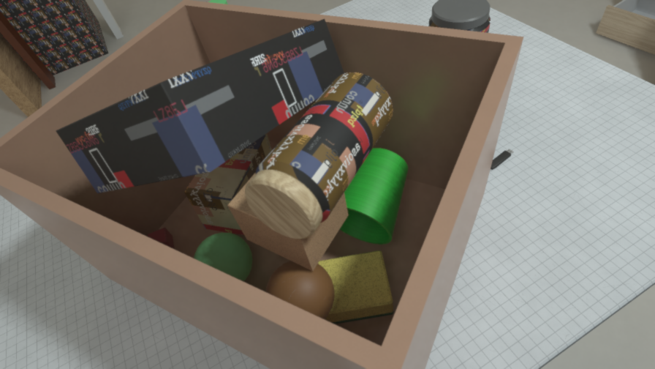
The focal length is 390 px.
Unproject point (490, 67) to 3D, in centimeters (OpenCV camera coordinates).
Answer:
(14.9, -10.7, 35.4)

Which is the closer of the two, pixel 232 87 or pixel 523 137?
pixel 232 87

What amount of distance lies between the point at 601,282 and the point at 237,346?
0.383 meters

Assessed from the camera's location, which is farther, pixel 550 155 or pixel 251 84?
pixel 550 155

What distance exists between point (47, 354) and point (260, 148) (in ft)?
1.133

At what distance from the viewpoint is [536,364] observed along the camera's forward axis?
14.53 inches

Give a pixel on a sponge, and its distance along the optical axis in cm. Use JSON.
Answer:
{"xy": [359, 288], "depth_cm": 40.7}

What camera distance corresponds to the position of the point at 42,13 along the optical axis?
207.8 centimetres

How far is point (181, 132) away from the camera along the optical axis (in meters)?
0.240

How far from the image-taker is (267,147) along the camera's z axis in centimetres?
50.5

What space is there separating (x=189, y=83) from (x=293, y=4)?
2.394 meters

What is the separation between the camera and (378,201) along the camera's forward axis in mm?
410

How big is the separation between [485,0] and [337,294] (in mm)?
429

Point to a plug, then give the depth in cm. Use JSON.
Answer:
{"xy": [501, 158], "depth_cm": 52.5}

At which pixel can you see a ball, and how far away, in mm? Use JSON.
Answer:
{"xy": [303, 288], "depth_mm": 348}

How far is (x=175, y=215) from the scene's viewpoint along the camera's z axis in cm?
55.4

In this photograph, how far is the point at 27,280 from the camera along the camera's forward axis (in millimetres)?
525

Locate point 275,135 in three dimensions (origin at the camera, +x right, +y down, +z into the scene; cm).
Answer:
(-8.0, -7.6, 60.4)

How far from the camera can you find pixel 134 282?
0.390 meters

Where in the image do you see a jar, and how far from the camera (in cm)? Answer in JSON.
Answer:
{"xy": [319, 156], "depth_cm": 28.0}

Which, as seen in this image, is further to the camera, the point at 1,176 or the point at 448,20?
the point at 448,20
